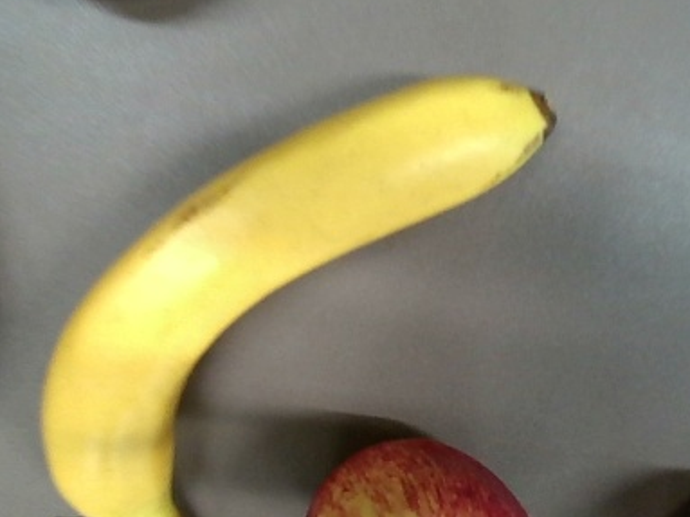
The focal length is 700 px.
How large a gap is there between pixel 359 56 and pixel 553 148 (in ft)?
0.222

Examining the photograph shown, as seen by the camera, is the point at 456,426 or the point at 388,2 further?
the point at 456,426

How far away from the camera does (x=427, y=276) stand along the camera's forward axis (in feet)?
0.750

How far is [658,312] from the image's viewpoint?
235mm

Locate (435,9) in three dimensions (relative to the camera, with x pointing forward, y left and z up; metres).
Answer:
(0.214, -0.027, 0.074)

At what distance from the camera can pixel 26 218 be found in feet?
0.710

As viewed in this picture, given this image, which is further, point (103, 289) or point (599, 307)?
point (599, 307)

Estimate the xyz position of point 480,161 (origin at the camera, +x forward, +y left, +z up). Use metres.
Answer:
(0.190, -0.036, 0.026)

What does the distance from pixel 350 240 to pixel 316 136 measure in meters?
0.029

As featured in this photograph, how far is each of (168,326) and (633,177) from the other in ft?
0.501

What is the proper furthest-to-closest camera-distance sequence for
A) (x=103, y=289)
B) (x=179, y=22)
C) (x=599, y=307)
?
1. (x=599, y=307)
2. (x=179, y=22)
3. (x=103, y=289)

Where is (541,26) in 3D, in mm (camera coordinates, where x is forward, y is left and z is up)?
(217, -60, 71)

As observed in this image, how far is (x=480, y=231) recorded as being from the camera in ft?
0.745

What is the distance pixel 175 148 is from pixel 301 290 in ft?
0.195

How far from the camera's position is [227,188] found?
0.604ft

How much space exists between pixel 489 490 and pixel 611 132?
0.118 meters

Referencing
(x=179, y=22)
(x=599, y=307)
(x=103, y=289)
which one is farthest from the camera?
(x=599, y=307)

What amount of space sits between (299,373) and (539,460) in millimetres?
90

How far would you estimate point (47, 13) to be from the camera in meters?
0.206

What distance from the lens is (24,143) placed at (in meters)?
0.212

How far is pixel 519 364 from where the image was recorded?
0.236 meters

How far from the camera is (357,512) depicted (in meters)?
0.190

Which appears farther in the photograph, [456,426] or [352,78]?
[456,426]
